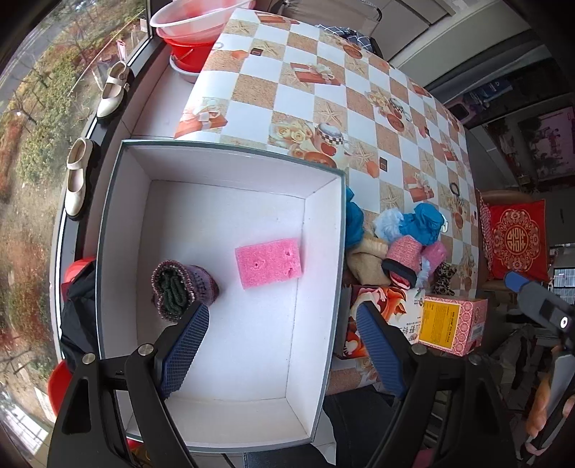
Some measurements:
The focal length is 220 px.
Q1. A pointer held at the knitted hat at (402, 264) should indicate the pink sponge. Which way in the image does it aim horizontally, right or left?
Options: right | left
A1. left

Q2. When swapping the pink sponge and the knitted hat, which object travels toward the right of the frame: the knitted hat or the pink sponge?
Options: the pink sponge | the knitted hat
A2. the pink sponge

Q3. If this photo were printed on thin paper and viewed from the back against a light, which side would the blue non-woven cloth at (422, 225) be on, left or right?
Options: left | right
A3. left

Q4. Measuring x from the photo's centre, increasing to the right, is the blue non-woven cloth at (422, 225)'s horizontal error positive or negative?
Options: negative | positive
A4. positive

